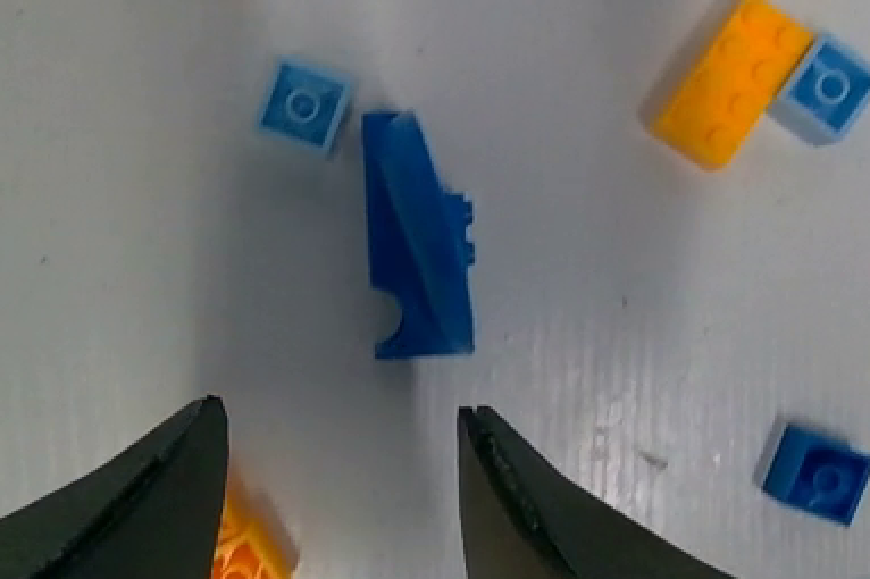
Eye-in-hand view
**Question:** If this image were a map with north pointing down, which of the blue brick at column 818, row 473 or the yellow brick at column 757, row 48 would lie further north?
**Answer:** the blue brick

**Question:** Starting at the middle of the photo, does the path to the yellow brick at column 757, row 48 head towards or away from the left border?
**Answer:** away from

